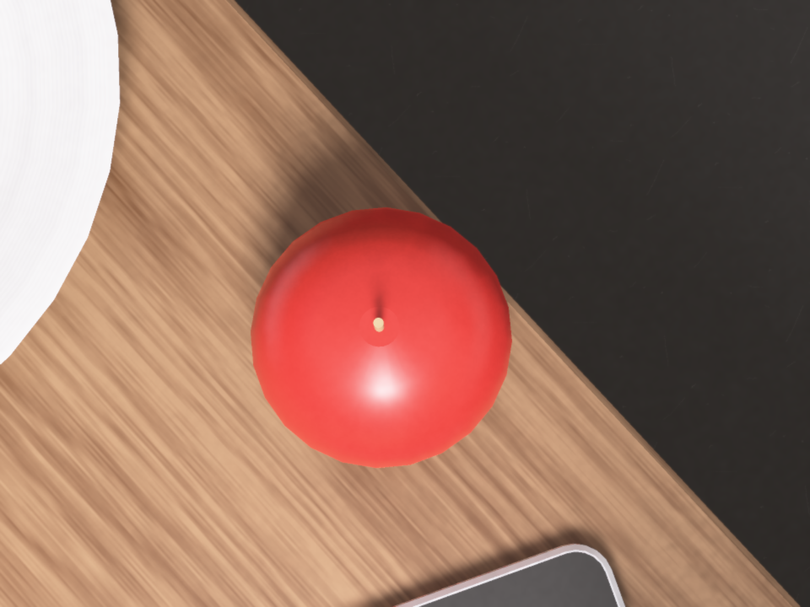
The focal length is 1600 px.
Of the pair point 679,294 and point 324,99, the one farther out is point 679,294.
The z-distance from the camera to point 385,461 is 42.1 centimeters.
Seen from the camera, point 23,52 lies at a depth of 46.6 centimeters.
